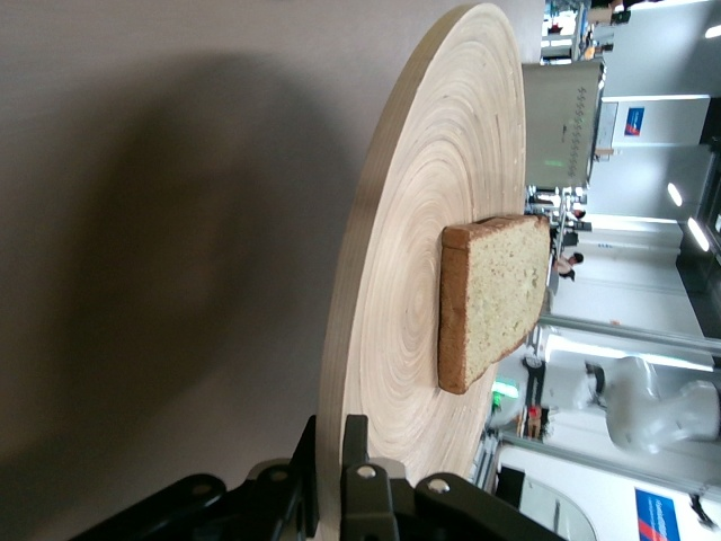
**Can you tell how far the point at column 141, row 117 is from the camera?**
16.6 cm

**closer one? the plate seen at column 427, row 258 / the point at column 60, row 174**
The point at column 60, row 174

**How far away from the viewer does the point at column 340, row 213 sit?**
32.2 cm

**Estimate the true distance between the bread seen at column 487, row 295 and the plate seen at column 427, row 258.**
5.9 cm

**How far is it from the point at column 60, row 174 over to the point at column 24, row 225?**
2.0 cm

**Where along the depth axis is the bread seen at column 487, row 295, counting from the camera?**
27.7 cm

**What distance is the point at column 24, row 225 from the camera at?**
13.5 cm

